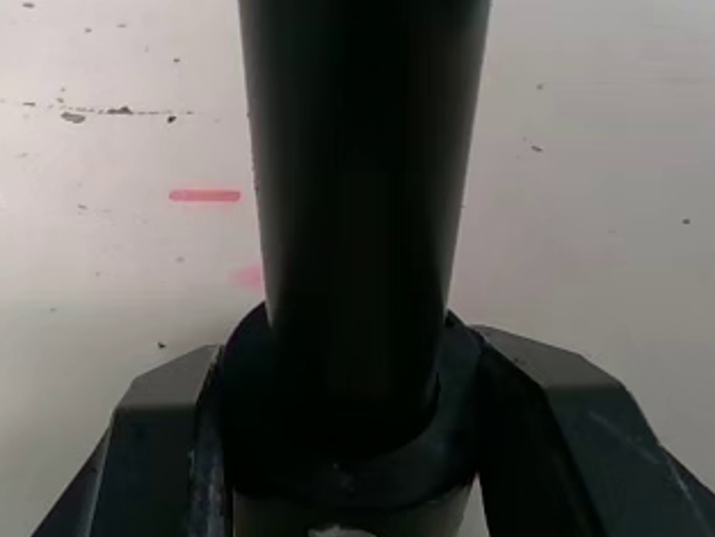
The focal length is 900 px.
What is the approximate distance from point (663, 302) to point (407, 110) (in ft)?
0.260

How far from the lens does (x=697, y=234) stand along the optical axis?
0.139m

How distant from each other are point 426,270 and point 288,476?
0.024 meters

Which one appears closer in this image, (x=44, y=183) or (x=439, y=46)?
(x=439, y=46)

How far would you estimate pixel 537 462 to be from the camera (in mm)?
75

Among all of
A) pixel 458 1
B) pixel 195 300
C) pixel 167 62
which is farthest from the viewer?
pixel 167 62

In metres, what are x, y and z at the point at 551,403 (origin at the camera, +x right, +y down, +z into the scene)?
(0.016, 0.011, 0.075)

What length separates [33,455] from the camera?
10.6 centimetres

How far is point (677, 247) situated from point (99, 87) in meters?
0.095

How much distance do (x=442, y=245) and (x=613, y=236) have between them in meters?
0.072

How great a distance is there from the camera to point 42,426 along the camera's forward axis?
109 mm

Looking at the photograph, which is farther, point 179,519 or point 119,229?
point 119,229

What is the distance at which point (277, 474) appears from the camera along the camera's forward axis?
0.082 metres

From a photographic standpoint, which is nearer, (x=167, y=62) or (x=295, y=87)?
(x=295, y=87)

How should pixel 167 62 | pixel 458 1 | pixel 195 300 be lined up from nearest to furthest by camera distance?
pixel 458 1, pixel 195 300, pixel 167 62

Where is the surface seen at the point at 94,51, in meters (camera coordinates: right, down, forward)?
(-0.047, -0.039, 0.158)

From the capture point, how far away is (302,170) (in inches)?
2.58

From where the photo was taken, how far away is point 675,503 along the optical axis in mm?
67

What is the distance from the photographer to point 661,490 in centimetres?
6.8

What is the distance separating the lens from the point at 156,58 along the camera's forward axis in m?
0.157

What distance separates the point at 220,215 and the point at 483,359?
0.188ft

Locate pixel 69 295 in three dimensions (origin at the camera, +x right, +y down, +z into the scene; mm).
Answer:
(-40, 4, 122)
